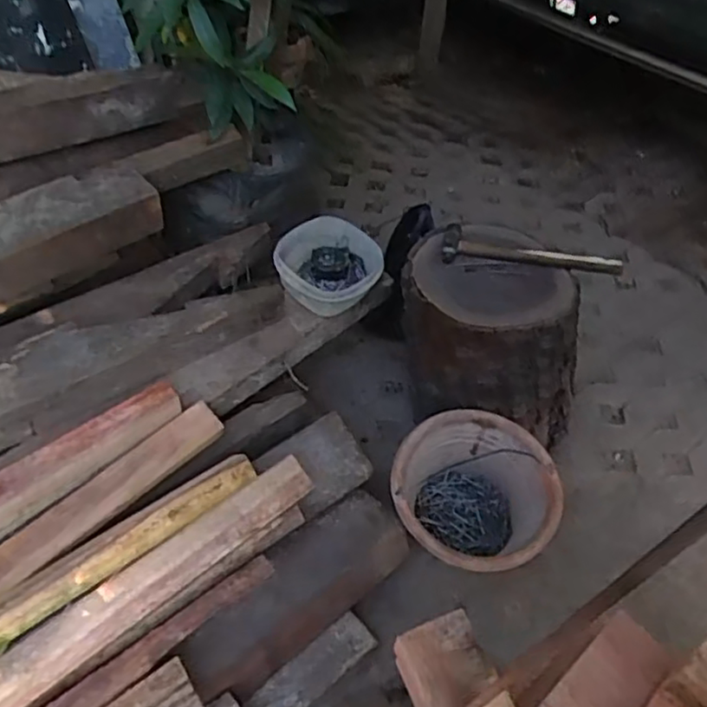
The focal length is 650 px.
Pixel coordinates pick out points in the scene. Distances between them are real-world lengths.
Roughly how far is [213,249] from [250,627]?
678 millimetres

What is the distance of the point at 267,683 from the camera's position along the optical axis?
903 mm

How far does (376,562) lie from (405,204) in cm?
111.3

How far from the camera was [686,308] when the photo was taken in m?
1.531

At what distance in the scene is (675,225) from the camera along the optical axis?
1796 millimetres

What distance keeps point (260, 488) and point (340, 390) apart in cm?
44.3

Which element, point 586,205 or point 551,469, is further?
point 586,205

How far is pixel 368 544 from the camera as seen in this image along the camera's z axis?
0.967 meters

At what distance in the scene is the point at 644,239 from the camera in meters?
1.770

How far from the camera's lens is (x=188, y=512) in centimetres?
85.1

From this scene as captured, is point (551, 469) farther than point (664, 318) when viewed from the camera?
No

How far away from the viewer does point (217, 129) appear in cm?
126.8

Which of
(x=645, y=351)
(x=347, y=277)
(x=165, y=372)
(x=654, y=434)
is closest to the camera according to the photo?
(x=165, y=372)

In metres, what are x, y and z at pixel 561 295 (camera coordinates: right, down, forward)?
(0.327, -0.091, 1.015)

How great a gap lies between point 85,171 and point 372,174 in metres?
0.961

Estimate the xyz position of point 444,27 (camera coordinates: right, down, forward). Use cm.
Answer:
(30.5, -108.8, 212.9)

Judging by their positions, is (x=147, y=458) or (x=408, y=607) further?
(x=408, y=607)

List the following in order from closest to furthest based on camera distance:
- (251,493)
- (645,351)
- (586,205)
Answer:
(251,493), (645,351), (586,205)

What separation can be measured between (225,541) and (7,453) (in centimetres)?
33.6

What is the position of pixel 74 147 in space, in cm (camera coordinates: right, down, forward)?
(-47.5, -35.1, 110.3)

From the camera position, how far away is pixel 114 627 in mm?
752

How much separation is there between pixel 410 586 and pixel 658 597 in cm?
41.0

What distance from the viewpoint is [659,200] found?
1.883m
